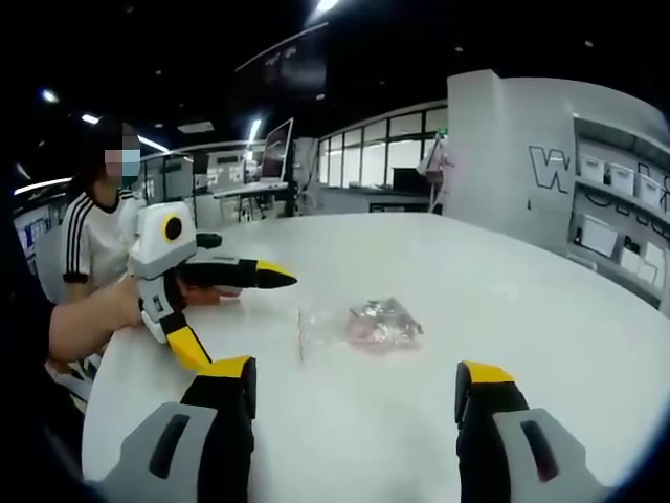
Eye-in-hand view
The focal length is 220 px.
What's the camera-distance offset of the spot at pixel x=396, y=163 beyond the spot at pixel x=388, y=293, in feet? 13.2
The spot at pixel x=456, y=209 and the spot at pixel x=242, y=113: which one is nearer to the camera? spot at pixel x=456, y=209
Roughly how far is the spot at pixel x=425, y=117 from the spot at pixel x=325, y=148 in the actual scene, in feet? 10.1
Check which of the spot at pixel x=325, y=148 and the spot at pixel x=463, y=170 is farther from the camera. spot at pixel x=325, y=148
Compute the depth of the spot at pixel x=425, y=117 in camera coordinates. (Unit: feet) 11.4
